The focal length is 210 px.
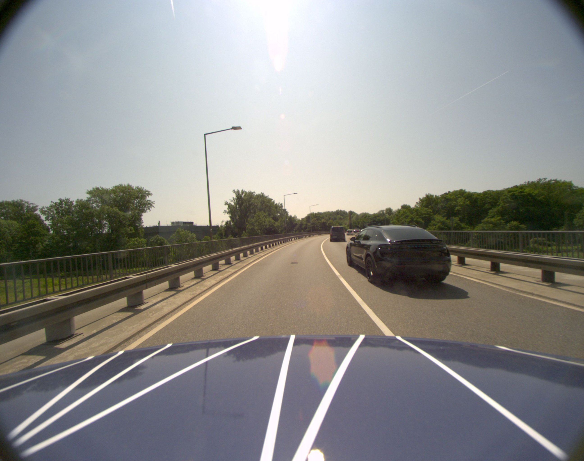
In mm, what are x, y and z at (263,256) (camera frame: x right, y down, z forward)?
(-1901, 1522, 13015)

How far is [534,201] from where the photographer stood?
72.3 m

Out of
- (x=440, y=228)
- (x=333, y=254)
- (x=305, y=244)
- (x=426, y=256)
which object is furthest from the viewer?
(x=440, y=228)

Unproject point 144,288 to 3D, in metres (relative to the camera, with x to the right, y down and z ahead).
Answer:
(-3.03, 1.13, 4.17)

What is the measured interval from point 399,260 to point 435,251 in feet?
2.10

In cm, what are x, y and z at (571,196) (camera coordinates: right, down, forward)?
(9923, -1306, 7322)

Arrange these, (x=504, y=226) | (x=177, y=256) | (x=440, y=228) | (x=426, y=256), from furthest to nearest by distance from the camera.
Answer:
(x=440, y=228)
(x=504, y=226)
(x=177, y=256)
(x=426, y=256)

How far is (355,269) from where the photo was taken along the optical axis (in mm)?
7326

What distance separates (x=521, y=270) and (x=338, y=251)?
10.8 meters

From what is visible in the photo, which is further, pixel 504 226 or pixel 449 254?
pixel 504 226

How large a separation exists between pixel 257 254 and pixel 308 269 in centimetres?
634

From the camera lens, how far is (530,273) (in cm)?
487

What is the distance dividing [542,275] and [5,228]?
135957 millimetres

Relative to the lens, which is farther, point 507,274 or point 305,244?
point 305,244

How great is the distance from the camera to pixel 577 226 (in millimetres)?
67320

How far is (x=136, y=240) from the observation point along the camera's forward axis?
76.1m

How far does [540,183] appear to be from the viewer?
7524 centimetres

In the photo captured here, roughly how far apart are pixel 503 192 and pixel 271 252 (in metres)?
105

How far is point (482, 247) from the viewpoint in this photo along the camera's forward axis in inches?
386

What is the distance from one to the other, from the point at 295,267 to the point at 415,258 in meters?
5.98

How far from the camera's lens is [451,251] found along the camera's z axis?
3.91m

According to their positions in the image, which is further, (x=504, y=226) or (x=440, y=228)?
(x=440, y=228)

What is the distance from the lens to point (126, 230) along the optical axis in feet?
262
